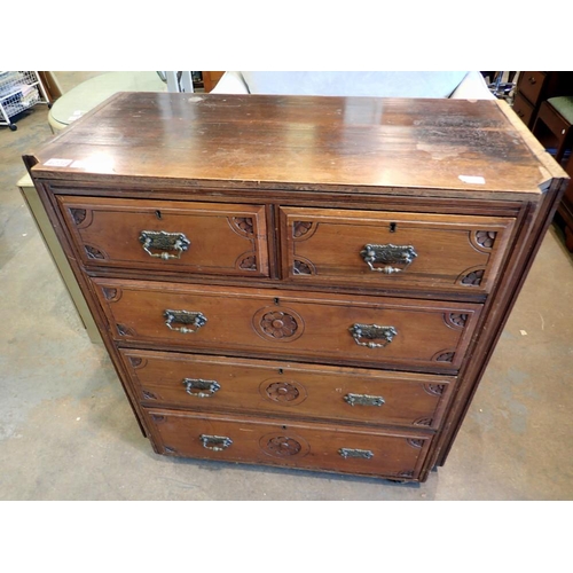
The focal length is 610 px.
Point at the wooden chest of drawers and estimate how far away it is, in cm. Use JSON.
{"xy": [299, 267], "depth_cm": 136.3}
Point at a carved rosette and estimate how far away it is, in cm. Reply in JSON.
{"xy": [279, 323], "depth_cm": 148.0}
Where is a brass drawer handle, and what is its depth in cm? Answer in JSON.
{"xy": [389, 257], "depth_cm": 130.2}
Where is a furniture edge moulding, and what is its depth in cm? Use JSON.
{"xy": [85, 288], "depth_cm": 150.5}
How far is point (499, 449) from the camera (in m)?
1.949
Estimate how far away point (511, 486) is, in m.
1.839
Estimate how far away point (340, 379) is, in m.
1.567
